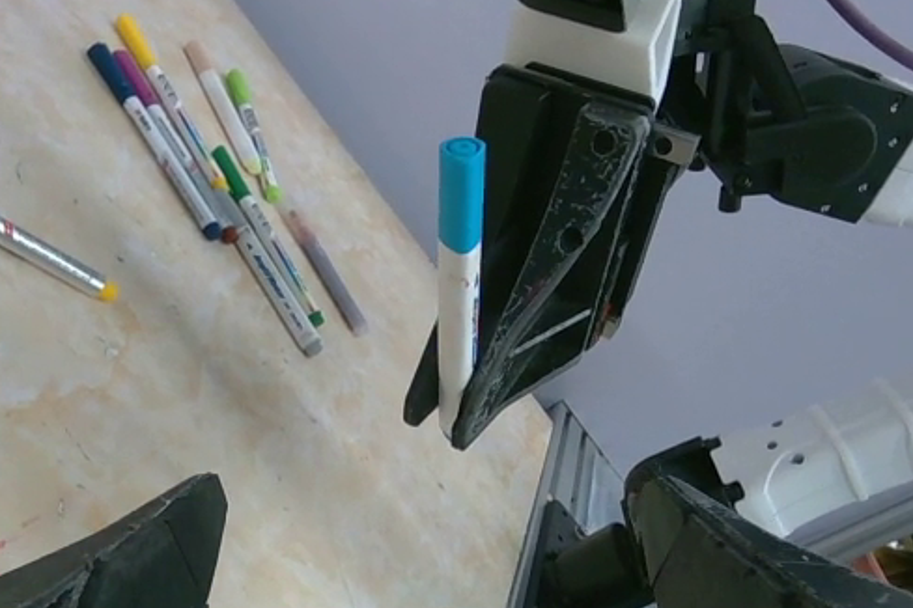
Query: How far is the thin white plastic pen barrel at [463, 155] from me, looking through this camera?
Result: 189 millimeters
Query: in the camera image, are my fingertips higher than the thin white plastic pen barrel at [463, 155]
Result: no
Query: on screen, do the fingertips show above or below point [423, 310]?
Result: below
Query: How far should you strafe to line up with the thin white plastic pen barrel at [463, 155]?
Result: 7 millimeters to the right
